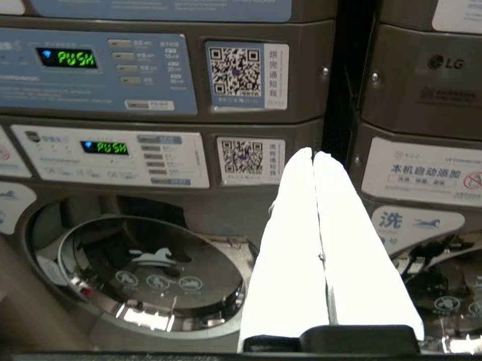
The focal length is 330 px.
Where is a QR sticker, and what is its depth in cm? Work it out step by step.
Position in the image: (236, 68)
Opposite edges: (211, 71), (260, 71)
Size in the image = 260 - 211 = 49 px
Actual size: about 6.0 cm
Depth = focal length * actual size / size in the image = 330 * 6.0 / 49 = 40.4 cm
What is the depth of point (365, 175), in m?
0.51
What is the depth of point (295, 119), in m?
0.45
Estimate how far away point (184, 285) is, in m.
0.75
